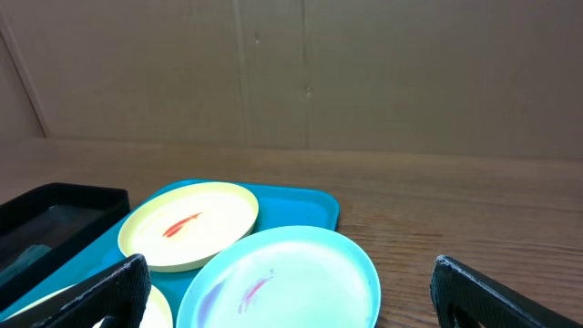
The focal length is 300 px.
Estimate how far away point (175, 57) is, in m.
0.660
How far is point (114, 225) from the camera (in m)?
0.413
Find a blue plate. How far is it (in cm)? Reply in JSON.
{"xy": [292, 278], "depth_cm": 31.0}
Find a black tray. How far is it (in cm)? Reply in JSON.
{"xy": [57, 217], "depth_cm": 47.0}
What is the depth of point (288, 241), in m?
0.346
